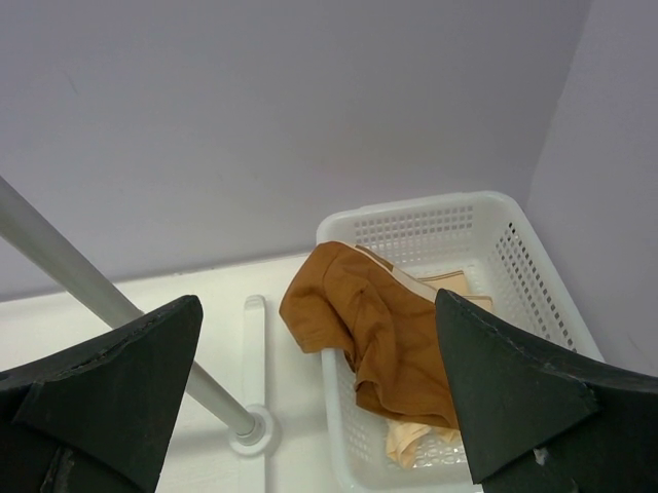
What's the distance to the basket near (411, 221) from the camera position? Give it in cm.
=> 55.7 centimeters
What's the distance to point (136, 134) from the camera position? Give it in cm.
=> 46.4 centimeters
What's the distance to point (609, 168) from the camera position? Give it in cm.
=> 41.2 centimeters
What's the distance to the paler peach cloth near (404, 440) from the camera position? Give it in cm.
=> 41.4 centimeters
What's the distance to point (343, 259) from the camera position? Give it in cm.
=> 48.6 centimeters
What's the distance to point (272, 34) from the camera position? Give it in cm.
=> 39.5 centimeters
